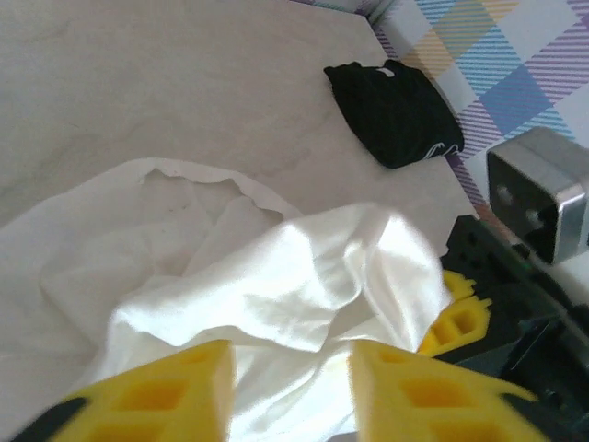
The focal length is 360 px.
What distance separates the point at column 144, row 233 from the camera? ~0.294m
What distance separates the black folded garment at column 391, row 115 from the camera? ~0.553m
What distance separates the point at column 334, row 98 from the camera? ~0.576m
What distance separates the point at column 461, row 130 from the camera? ~0.708m
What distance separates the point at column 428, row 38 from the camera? ~0.725m
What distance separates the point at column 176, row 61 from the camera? ~0.448m
